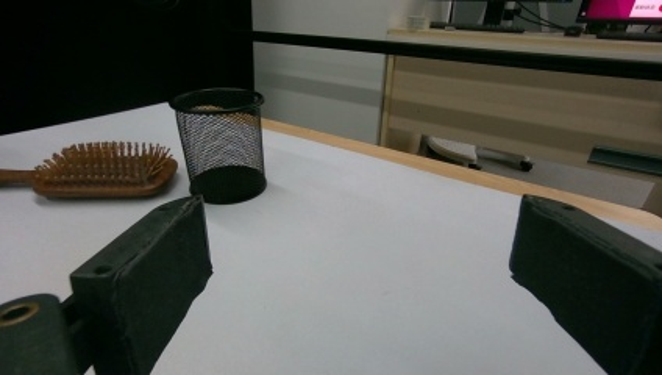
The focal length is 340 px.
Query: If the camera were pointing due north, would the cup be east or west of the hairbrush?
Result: East.
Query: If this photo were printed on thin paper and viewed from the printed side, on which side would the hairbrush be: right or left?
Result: Left.
